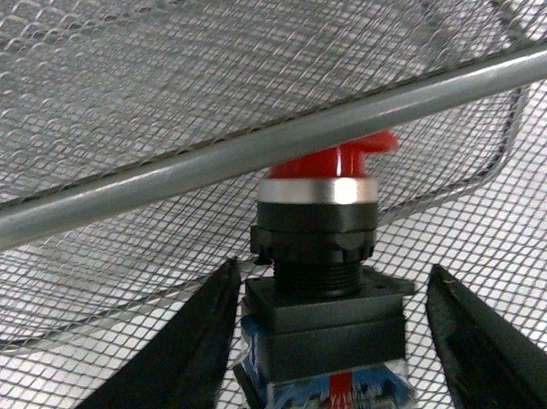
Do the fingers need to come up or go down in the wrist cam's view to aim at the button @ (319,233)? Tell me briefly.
Up, in the camera frame.
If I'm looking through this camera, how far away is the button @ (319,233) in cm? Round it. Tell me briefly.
Approximately 9 centimetres.
